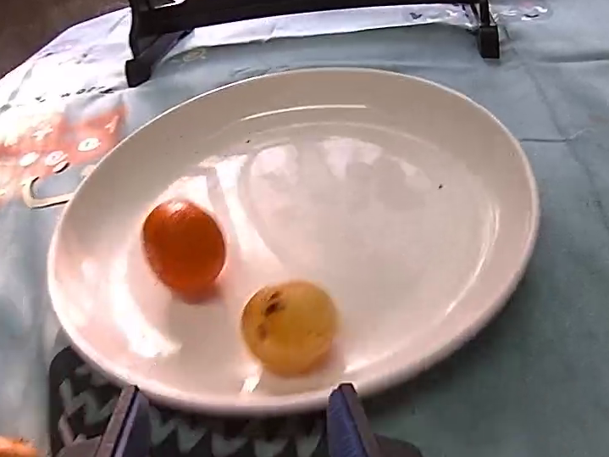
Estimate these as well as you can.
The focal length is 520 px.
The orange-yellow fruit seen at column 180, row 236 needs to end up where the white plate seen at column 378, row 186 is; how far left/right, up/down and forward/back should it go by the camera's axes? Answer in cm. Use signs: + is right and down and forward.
(+10.6, -3.2, +4.7)

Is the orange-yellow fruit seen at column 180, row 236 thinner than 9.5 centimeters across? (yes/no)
yes

